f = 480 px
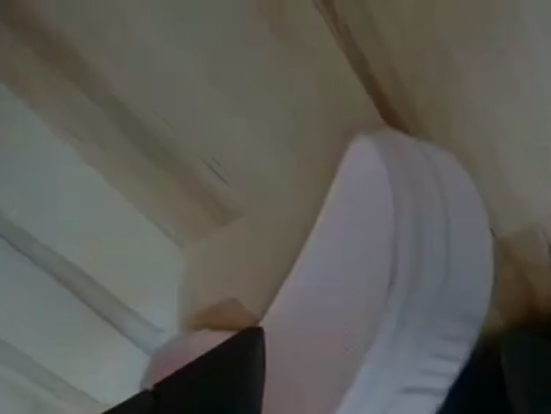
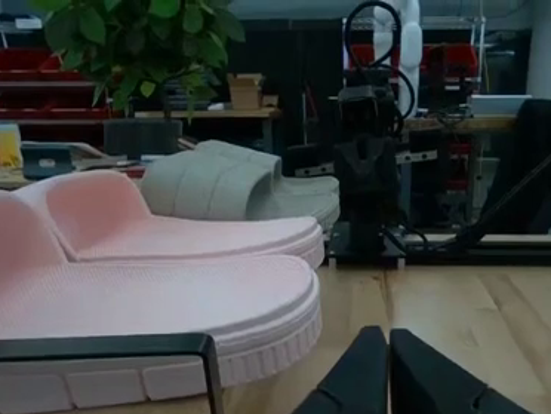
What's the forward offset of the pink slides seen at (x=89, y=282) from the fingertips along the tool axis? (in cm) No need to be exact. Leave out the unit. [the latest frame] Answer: 10
